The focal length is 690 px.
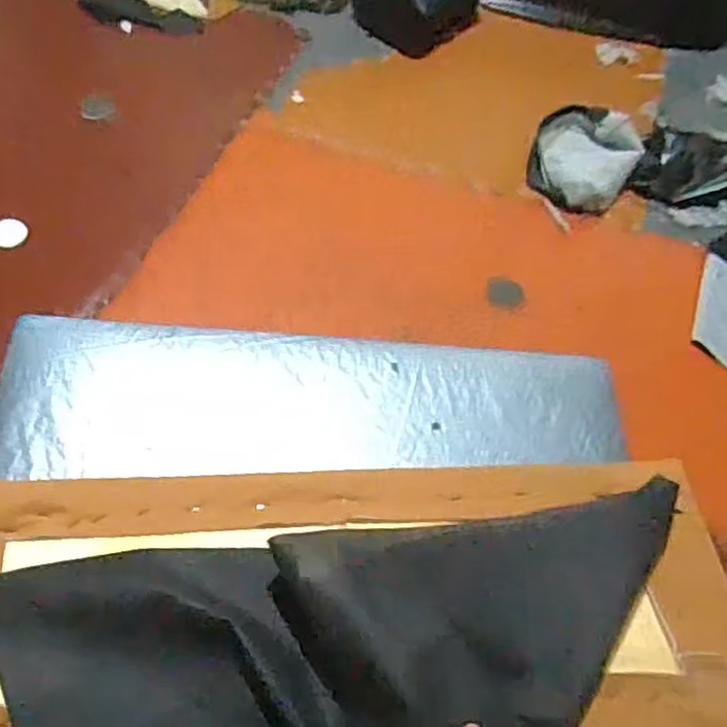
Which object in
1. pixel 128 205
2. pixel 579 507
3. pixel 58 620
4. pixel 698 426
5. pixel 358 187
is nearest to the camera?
pixel 58 620

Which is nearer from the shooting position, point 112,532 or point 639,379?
point 112,532

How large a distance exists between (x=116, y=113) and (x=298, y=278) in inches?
21.06

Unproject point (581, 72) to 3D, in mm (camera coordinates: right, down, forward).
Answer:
(369, -512, 1433)

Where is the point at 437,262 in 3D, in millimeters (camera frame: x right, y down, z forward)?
(95, -143, 1106)

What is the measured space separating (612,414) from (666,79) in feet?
3.300

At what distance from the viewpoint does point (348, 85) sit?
134.9 centimetres

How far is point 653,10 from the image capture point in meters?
1.463

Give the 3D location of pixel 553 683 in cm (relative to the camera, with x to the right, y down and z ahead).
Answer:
(12.8, 22.8, 49.6)

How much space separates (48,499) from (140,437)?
3.96 inches

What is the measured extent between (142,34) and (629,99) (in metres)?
0.905

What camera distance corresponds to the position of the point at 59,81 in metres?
1.289

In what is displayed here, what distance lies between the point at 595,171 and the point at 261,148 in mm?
523

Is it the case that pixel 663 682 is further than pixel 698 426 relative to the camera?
No

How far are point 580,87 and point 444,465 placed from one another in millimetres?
1035

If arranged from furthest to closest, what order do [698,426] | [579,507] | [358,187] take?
[358,187] → [698,426] → [579,507]

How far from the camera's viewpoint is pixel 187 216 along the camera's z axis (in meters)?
1.071

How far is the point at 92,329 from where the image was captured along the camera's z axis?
609 mm

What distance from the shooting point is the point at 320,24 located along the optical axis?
1.430m

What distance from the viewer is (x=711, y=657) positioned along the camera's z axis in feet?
1.729

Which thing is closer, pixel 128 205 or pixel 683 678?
pixel 683 678

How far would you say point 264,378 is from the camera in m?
0.620

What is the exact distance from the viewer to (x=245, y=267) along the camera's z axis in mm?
1050
